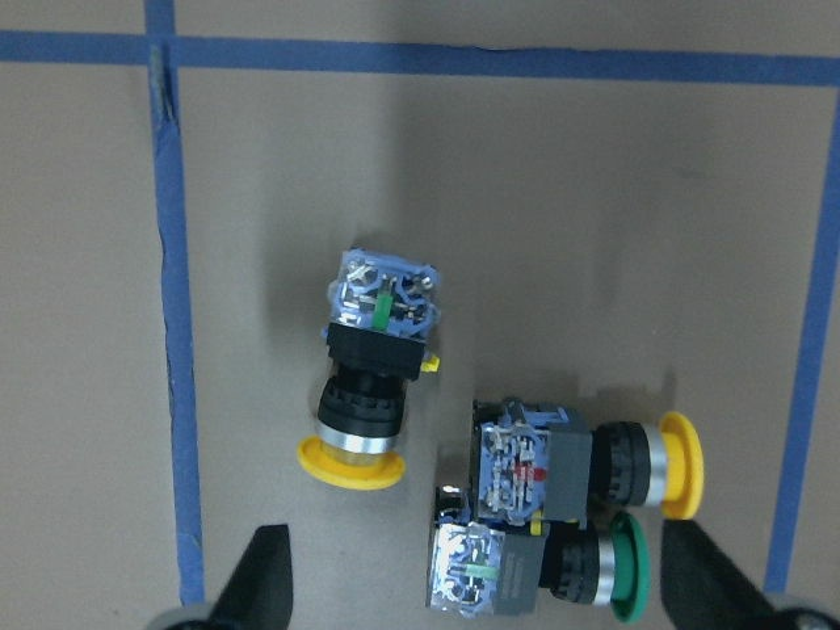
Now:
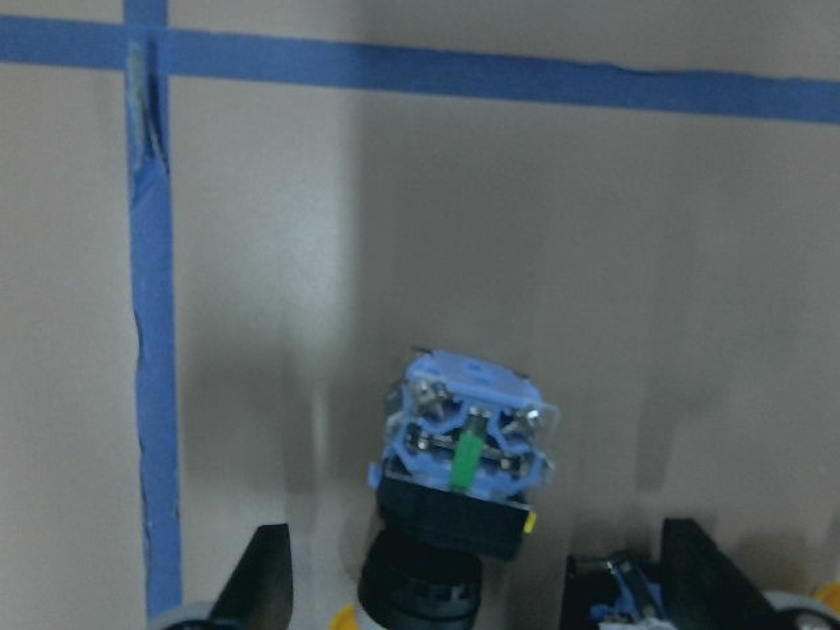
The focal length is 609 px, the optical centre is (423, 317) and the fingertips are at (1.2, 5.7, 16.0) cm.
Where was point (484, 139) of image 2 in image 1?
[393, 102]
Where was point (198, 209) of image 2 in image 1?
[201, 156]
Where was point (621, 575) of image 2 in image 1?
[507, 407]
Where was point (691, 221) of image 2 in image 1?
[540, 152]
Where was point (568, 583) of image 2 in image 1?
[474, 417]
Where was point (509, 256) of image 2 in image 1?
[416, 182]
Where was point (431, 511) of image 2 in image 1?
[361, 344]
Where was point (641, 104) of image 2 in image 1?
[496, 72]
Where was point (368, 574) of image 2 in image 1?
[323, 399]
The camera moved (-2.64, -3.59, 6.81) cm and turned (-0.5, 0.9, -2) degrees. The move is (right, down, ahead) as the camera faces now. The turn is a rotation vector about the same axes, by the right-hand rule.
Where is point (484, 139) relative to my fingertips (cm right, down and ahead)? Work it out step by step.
In image 1: (393, 102)
Lens distortion: small
With the camera's turn undone = (393, 102) rotated by (0.5, -0.9, 2) degrees = (391, 95)
Disparity in x = 391 - 484 = -93 px
Pixels from centre = 391 - 423 = -32 px
Depth = (focal length * move right - pixels from centre * move ahead) / disparity = (609 * (-2.64) - (-32) * 6.81) / (-93) = (-1607.76 - (-217.92)) / (-93) = -1389.84 / (-93) = 14.9 cm
Right of the camera = (x - centre x) * depth / focal length = (484 - 423) * 14.9 / 609 = 1.5 cm
Down from the camera = (y - centre y) * depth / focal length = (139 - 317) * 14.9 / 609 = -4.4 cm
Offset = (right, down, depth) - fingertips = (1.5, -4.4, 14.9) - (1.2, 5.7, 16.0) = (0.3, -10.1, -1.1) cm
Is that point where the fingertips would close? no
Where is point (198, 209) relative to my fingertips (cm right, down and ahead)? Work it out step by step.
In image 1: (201, 156)
Lens distortion: small
With the camera's turn undone = (201, 156) rotated by (0.5, -0.9, 2) degrees = (195, 141)
Disparity in y = 141 - 209 = -68 px
Pixels from centre = 141 - 317 = -176 px
Depth = (focal length * move down - pixels from centre * move ahead) / disparity = (609 * (-3.59) - (-176) * 6.81) / (-68) = (-2186.31 - (-1198.56)) / (-68) = -987.75 / (-68) = 14.5 cm
Right of the camera = (x - centre x) * depth / focal length = (198 - 423) * 14.5 / 609 = -5.4 cm
Down from the camera = (y - centre y) * depth / focal length = (209 - 317) * 14.5 / 609 = -2.6 cm
Offset = (right, down, depth) - fingertips = (-5.4, -2.6, 14.5) - (1.2, 5.7, 16.0) = (-6.6, -8.3, -1.5) cm
Is that point where the fingertips would close? no
